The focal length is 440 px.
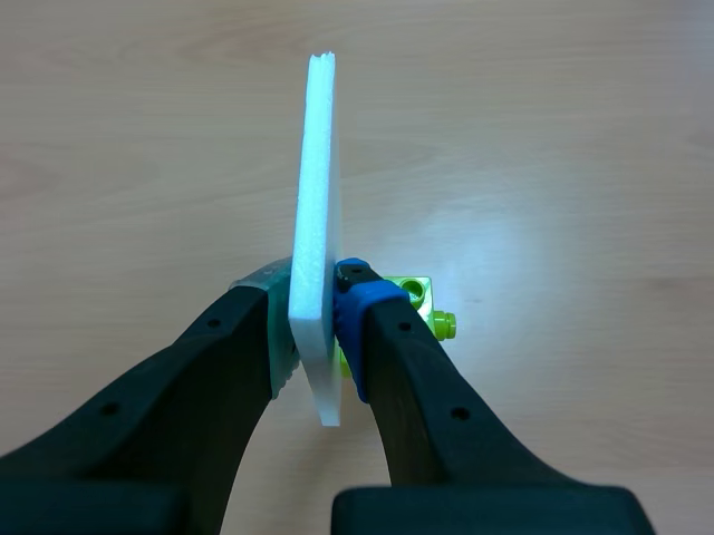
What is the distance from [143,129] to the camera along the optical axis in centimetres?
25.9

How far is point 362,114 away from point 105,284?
16.8 centimetres

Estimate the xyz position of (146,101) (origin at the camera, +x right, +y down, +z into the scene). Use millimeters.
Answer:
(-136, -102, 270)

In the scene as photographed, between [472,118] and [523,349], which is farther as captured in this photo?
[472,118]

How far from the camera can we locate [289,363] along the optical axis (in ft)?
0.399

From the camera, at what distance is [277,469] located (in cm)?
17.1

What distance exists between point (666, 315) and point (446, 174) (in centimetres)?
12.4

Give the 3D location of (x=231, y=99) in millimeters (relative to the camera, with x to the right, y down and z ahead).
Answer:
(-82, -103, 268)

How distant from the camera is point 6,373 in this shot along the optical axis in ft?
0.628

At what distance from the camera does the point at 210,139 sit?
0.253m

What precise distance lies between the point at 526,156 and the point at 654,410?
5.47 inches

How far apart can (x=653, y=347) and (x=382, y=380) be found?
0.515ft

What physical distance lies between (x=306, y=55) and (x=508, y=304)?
0.207m

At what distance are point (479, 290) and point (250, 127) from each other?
0.162m

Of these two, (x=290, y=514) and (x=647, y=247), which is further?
(x=647, y=247)

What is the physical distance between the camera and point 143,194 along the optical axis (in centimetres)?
23.6

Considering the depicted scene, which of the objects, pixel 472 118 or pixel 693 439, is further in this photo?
pixel 472 118

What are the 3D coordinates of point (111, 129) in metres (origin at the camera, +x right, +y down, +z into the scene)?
(-0.152, -0.082, 0.260)

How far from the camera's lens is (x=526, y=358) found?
186 millimetres

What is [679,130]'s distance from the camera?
241 mm

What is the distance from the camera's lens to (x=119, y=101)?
0.271 metres

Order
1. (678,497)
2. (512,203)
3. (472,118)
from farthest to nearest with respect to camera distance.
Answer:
(472,118) > (512,203) > (678,497)

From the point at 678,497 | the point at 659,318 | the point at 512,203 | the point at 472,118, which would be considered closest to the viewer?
the point at 678,497
